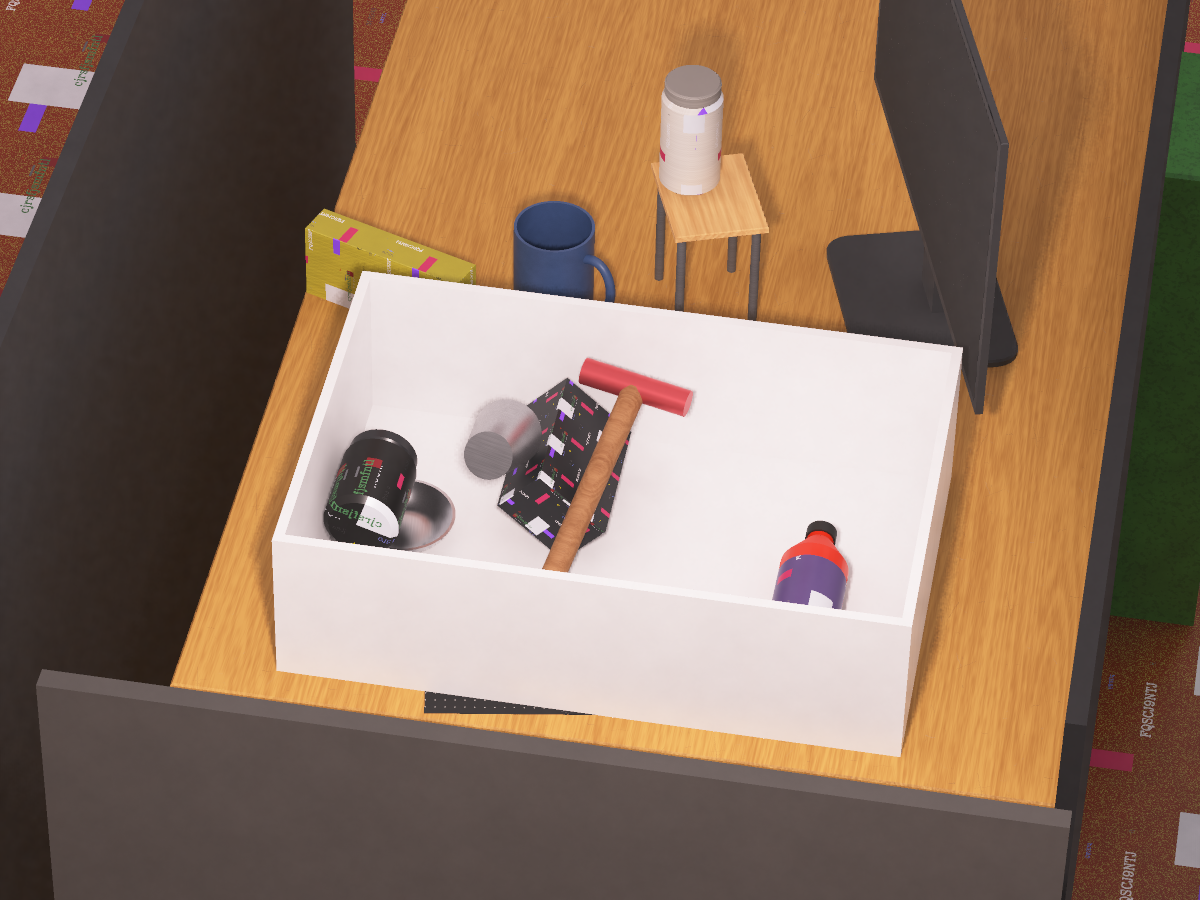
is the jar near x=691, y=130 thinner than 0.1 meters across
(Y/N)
Y.

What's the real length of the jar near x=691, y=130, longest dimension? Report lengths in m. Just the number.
0.14

